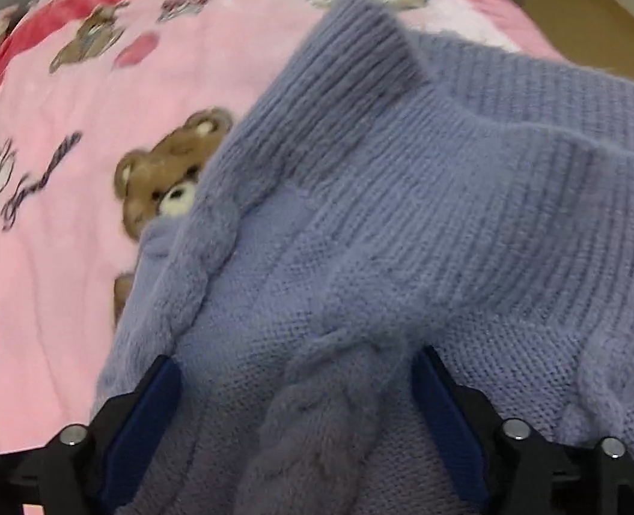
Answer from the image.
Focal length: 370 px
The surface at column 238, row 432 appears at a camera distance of 3 in.
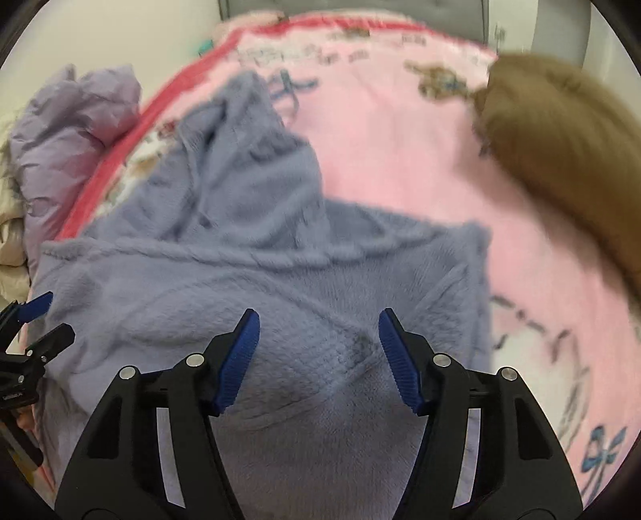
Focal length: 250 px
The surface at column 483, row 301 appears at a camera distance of 5 in.
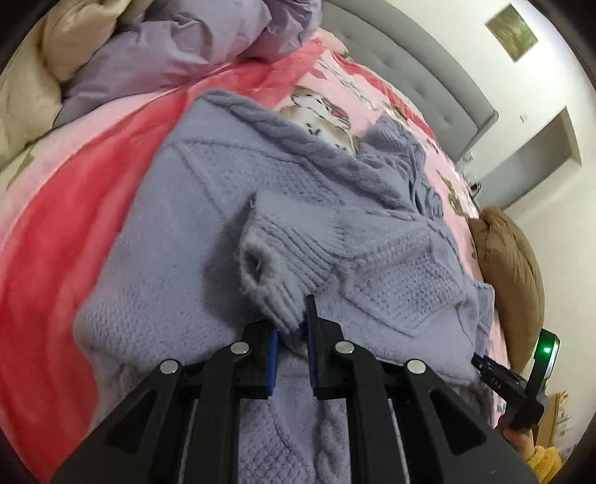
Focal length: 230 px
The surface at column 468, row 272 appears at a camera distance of 15 in.
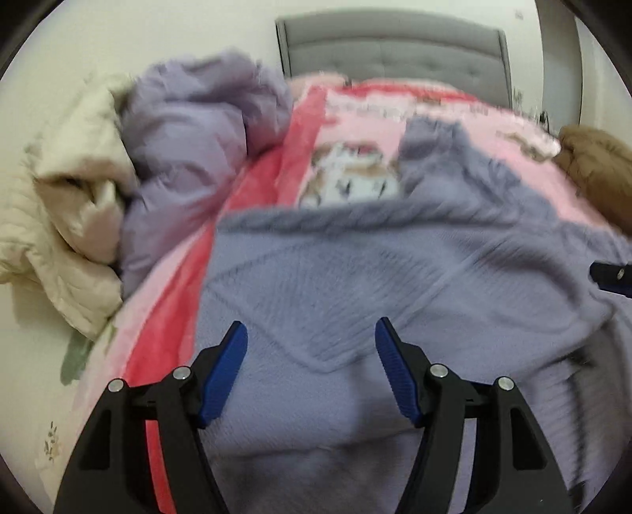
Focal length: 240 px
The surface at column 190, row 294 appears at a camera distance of 8 in.
